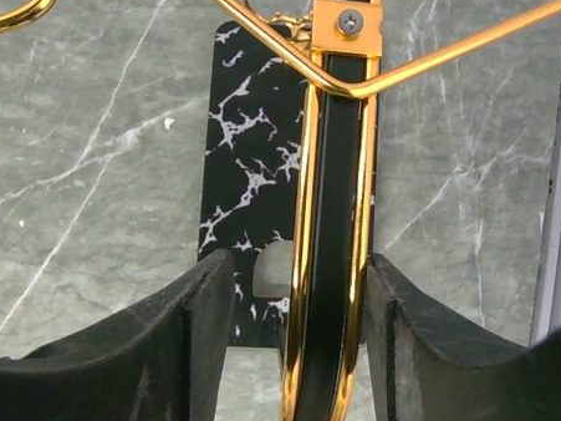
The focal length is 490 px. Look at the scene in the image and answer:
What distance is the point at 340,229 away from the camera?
0.443 feet

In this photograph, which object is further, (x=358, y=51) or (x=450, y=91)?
(x=450, y=91)

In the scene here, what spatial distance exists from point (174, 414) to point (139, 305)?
2.3cm

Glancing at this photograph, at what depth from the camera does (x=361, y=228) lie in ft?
0.446

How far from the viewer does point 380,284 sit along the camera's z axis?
0.113 metres

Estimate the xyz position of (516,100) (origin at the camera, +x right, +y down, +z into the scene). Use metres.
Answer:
(0.216, -0.100, 0.428)

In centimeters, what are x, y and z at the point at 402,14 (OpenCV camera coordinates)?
(11.0, -17.7, 43.0)

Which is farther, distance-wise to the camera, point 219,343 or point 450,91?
point 450,91

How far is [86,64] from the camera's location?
1.365 feet

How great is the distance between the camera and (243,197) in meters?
0.394

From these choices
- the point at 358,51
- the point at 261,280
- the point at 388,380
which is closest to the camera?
the point at 388,380

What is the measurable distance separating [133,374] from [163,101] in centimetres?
37.1

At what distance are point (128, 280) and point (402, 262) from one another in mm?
227

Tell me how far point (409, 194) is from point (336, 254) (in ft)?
0.986

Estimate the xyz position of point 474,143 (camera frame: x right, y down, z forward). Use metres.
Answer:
(0.173, -0.059, 0.424)

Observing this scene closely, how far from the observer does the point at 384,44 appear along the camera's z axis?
1.437ft

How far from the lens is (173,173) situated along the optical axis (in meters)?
0.412

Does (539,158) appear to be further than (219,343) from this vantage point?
Yes

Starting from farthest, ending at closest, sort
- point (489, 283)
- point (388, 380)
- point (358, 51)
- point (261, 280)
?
point (489, 283) → point (261, 280) → point (358, 51) → point (388, 380)

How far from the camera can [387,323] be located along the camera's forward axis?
101mm

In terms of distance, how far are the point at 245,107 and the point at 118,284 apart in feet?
0.575

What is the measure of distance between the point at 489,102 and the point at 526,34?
0.077 meters

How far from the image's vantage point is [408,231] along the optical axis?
41.6cm
